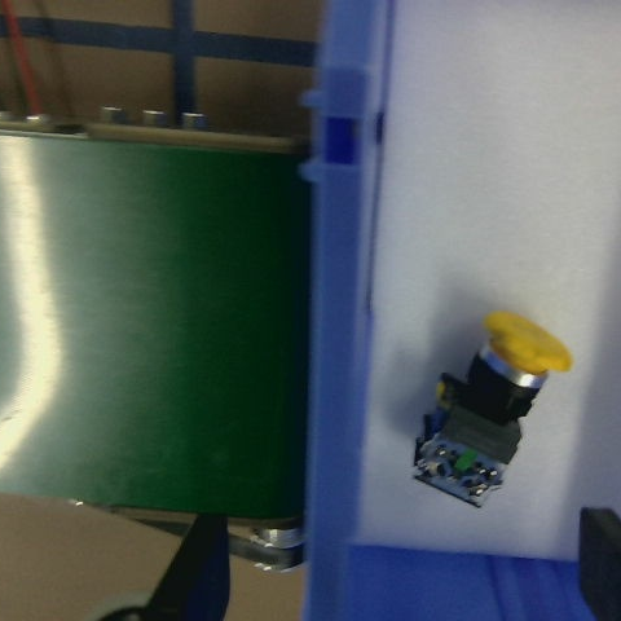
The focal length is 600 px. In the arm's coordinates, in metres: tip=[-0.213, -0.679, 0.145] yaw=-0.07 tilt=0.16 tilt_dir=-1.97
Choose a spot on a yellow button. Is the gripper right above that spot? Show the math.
Yellow button: at (536, 352)
Spot straight below the gripper: (394, 370)
Gap right in the image ≈ 0.055 m
Gap up in the image ≈ 0.019 m
Image right, in the arm's axes = (cos(yaw), sin(yaw)) = (cos(-0.07), sin(-0.07)) = (0.998, -0.070)
Image up, in the arm's axes = (-sin(yaw), cos(yaw)) = (0.070, 0.998)
Move = gap right · image right + gap up · image up = 0.055 · (0.998, -0.070) + 0.019 · (0.070, 0.998) = (0.056, 0.015) m
Target = tip + move = (-0.213, -0.679) + (0.056, 0.015) = (-0.157, -0.664) m
Length of the move = √(0.056² + 0.015²) = 0.058 m
Lined up (within 0.02 m)? 0.058 ≥ 0.02, so no
